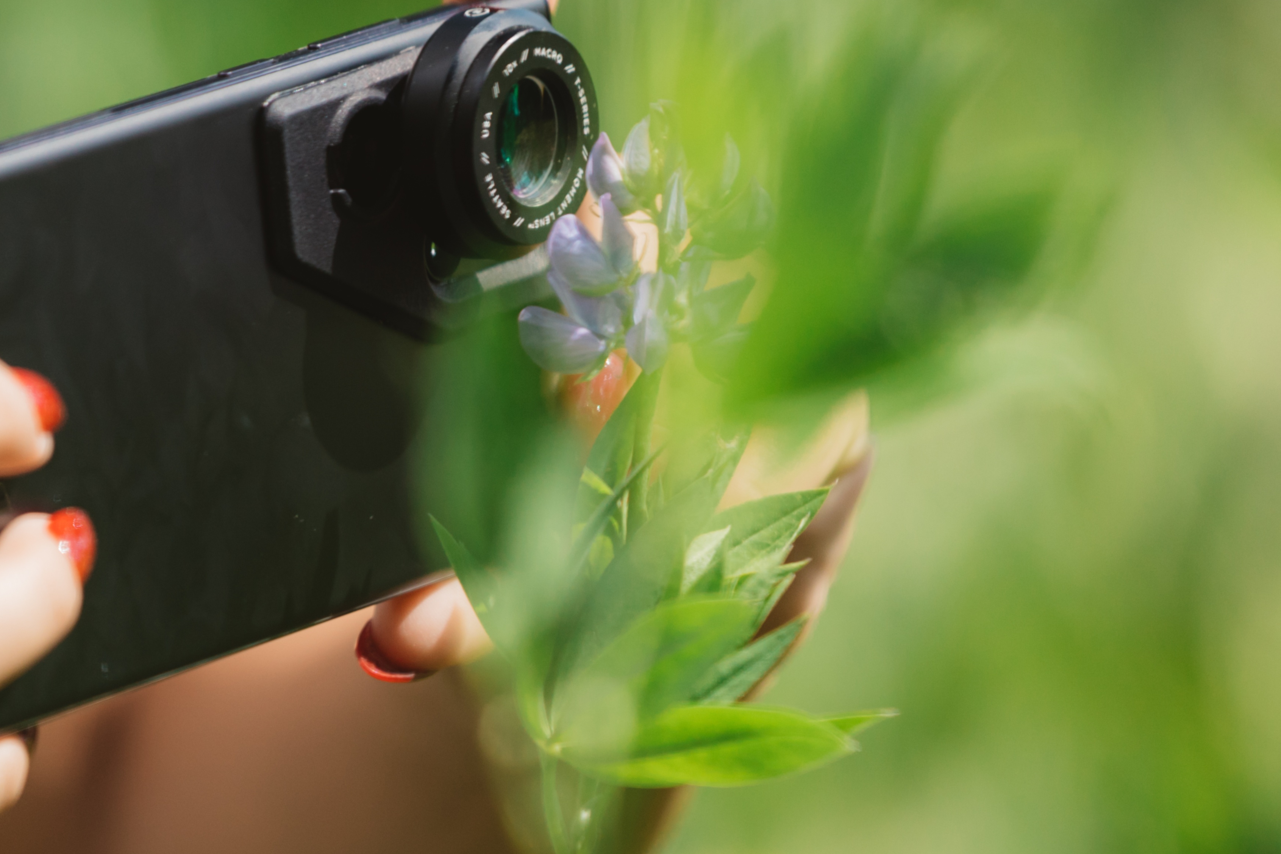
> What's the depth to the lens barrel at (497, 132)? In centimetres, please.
36.1 cm
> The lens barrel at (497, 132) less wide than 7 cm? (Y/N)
Y
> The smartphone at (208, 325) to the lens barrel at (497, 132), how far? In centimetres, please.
4.8 cm
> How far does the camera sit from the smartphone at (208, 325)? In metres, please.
0.370 m
